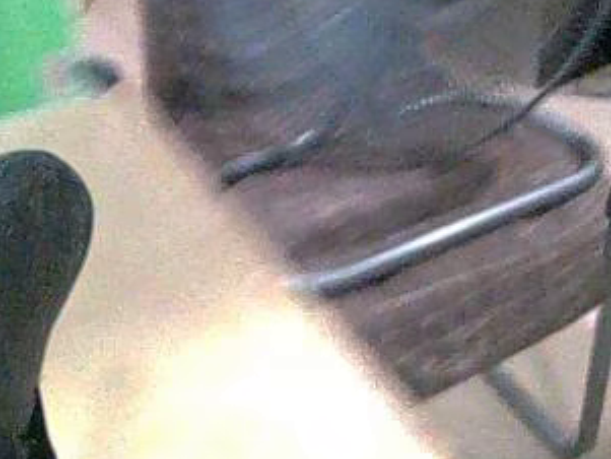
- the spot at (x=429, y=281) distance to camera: 73.7 centimetres
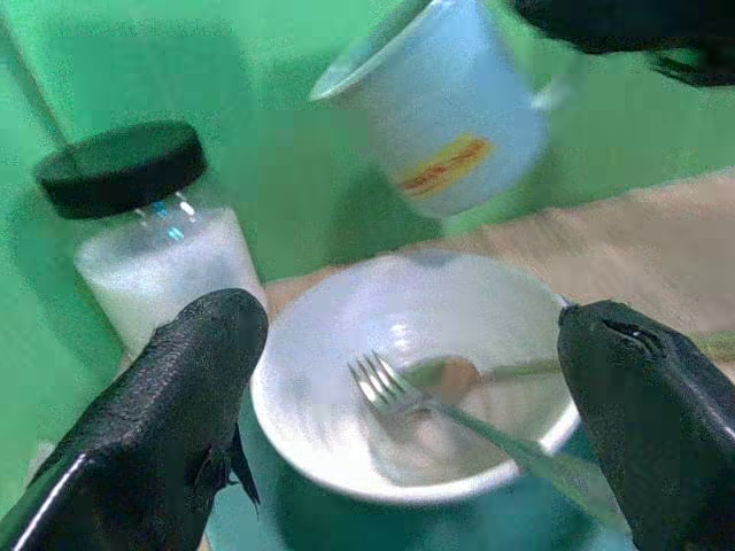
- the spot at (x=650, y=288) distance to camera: 34.1 centimetres
